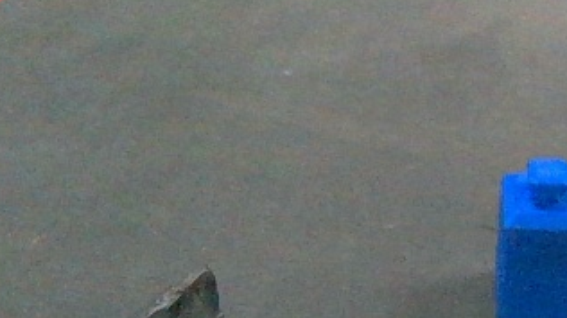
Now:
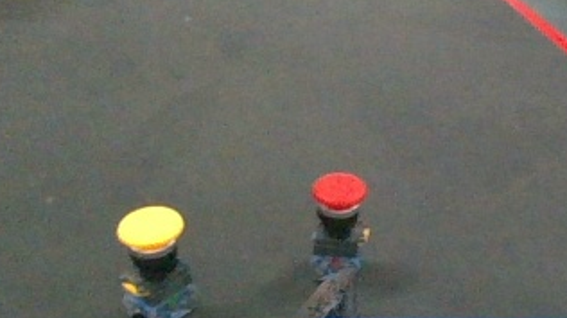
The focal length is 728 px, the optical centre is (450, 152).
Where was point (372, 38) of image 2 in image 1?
out of view
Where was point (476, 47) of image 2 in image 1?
out of view
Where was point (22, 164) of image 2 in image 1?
[558, 51]
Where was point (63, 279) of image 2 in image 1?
out of view
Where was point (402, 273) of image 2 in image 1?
out of view
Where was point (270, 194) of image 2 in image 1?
out of view
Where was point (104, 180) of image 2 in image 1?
out of view
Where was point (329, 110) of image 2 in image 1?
out of view
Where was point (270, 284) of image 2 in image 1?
out of view
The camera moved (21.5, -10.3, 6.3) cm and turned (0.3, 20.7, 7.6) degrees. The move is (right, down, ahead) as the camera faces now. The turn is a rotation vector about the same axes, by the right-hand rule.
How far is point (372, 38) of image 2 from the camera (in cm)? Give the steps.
Match in image 1: out of view, so can't triangulate
Depth by eye ≈ 99.0 cm
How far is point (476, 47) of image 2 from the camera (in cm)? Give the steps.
Match in image 1: out of view, so can't triangulate
Depth by eye ≈ 99.9 cm
